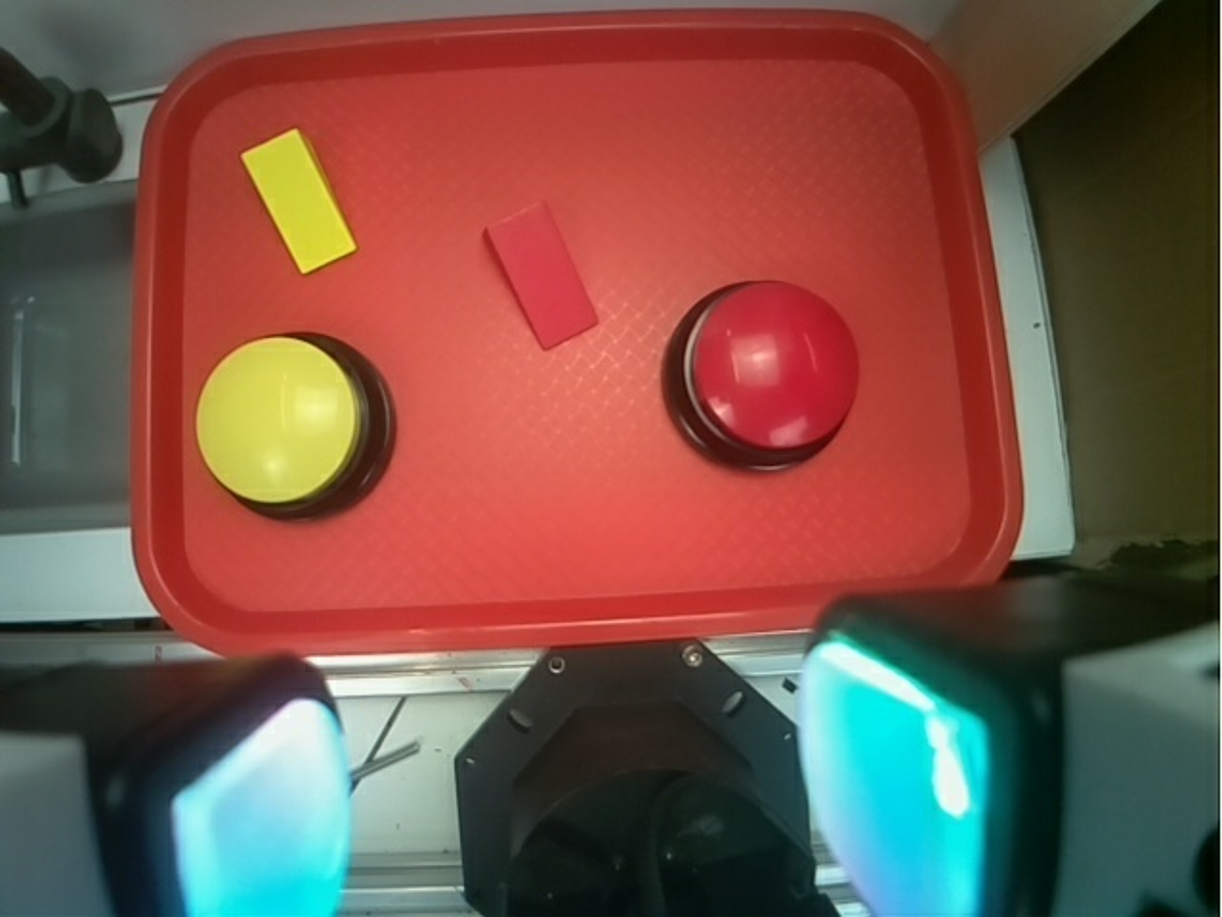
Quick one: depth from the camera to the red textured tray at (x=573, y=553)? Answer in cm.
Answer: 30 cm.
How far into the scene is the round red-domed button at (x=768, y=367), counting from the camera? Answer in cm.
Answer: 27 cm.
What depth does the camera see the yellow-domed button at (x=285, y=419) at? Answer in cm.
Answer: 26 cm.
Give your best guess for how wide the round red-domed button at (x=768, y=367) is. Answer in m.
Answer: 0.08 m.
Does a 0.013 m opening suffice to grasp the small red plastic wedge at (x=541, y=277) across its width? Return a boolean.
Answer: False
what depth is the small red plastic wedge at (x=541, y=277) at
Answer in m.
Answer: 0.29 m.
